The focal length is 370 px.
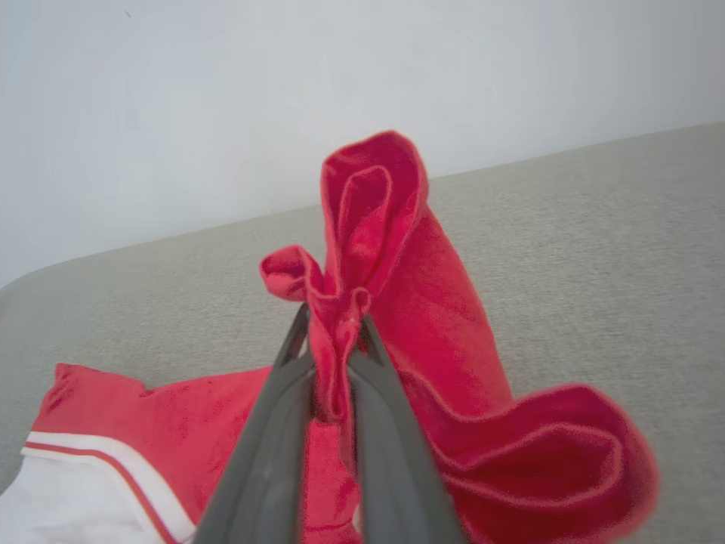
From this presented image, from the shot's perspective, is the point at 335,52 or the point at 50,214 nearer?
the point at 335,52

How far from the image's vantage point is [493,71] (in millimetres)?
466

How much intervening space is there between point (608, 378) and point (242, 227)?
14.74 inches

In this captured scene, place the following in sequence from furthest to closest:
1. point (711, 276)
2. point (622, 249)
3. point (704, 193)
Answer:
point (704, 193) → point (622, 249) → point (711, 276)

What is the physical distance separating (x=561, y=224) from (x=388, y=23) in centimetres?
33.3

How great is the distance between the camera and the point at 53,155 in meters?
0.604

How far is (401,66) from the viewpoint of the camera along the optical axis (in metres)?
0.474

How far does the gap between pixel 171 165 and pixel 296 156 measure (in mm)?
212

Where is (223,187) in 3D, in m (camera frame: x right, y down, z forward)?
(-0.228, -0.138, 0.604)

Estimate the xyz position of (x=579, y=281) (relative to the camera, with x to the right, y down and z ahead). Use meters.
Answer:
(0.131, 0.006, 0.225)

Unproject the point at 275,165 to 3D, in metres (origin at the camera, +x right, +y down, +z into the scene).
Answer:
(-0.133, -0.163, 0.571)

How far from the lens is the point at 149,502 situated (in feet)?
0.573

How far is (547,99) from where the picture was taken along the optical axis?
0.476 meters

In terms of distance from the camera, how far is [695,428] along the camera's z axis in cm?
15.2

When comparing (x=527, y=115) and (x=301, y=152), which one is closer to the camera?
(x=527, y=115)

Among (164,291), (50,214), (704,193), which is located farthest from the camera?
(50,214)

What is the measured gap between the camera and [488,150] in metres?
0.521

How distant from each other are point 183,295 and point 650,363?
0.344 m

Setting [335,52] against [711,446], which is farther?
[335,52]

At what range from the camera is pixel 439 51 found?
0.460 metres

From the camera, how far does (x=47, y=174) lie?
62.7cm

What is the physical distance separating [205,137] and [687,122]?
0.646 metres

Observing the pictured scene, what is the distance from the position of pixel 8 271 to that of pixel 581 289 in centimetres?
111.3
